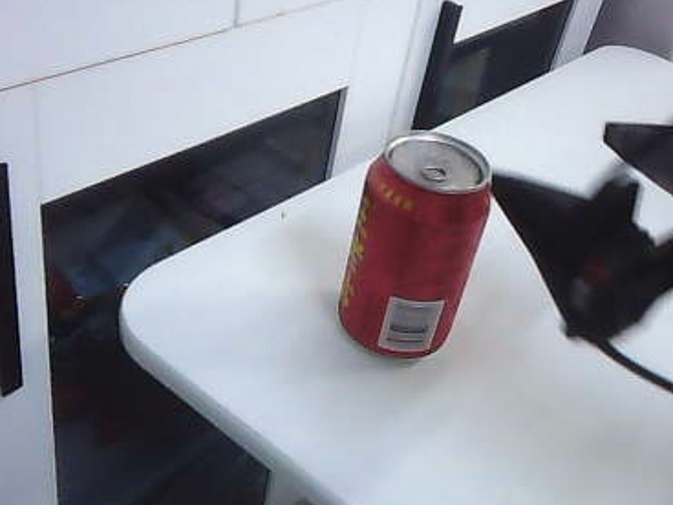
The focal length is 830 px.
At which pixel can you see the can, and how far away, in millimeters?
(414, 246), 399 millimeters

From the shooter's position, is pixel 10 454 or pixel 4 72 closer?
pixel 4 72

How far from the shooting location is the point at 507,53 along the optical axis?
0.81 metres

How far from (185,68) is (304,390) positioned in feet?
0.63

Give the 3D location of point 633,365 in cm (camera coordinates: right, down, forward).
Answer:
(17.6, 6.7, 48.0)

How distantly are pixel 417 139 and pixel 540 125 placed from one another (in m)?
0.32

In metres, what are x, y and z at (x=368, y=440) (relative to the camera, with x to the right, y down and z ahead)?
(0.016, 0.092, 0.404)

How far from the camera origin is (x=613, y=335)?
0.938 feet

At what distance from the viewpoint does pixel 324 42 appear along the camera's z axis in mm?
563

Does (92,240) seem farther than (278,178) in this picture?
No

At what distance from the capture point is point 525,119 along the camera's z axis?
71.1 centimetres

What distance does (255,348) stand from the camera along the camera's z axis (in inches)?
17.38

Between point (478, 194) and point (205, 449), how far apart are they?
0.44 m

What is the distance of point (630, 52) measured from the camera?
34.70 inches

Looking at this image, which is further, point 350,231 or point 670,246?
point 350,231

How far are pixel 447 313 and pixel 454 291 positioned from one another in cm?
1.5

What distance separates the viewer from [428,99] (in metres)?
0.71

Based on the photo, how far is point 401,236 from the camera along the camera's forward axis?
399mm
